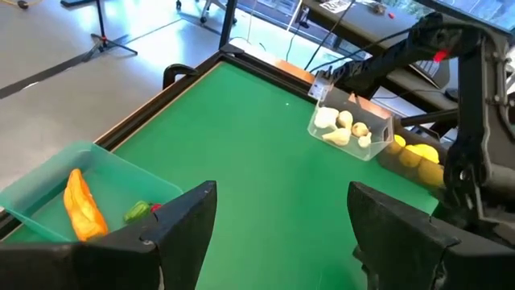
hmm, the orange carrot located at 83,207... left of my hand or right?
Hmm, left.
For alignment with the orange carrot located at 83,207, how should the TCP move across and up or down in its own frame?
Go 10.1 inches left and 5.7 inches down.
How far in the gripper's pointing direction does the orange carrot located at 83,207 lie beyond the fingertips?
Around 8.3 inches to go.
